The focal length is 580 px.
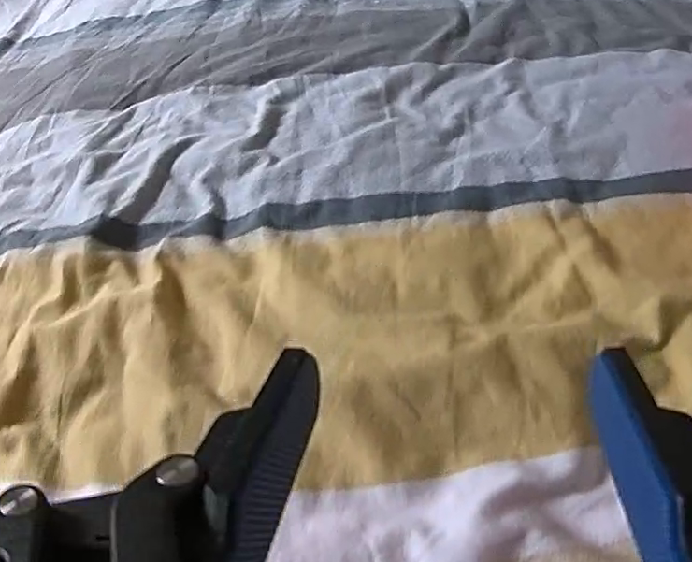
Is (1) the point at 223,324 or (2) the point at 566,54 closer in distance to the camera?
(1) the point at 223,324

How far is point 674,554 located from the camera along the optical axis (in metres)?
0.061

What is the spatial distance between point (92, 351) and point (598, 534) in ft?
0.920

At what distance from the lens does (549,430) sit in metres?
0.250

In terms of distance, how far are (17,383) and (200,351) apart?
0.412 ft

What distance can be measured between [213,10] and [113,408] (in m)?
0.545

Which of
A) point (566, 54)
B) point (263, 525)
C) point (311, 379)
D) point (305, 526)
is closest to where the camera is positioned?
point (263, 525)

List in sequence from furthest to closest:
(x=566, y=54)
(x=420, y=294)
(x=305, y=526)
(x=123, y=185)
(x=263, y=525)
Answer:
(x=566, y=54)
(x=123, y=185)
(x=420, y=294)
(x=305, y=526)
(x=263, y=525)

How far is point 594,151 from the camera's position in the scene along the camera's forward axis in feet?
1.282

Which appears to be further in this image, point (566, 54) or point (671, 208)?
point (566, 54)

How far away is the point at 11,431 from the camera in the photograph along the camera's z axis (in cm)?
29.3

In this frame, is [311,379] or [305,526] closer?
[311,379]

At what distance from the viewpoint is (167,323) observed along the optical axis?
0.327 meters

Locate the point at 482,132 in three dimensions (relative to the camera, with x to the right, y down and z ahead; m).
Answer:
(0.103, -0.114, 0.421)

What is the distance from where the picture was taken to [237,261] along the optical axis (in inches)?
14.07

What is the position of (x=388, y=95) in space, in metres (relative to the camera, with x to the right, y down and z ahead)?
(0.034, -0.156, 0.469)

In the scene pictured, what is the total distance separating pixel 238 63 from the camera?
1.776 feet

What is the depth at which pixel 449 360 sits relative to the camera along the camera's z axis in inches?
10.81

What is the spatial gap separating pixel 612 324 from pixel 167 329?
9.82 inches

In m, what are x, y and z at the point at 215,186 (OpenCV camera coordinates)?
(-0.097, -0.067, 0.412)

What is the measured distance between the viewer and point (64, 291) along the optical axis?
13.68 inches

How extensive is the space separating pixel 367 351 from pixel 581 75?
34.1 centimetres

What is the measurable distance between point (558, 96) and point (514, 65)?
6.5cm
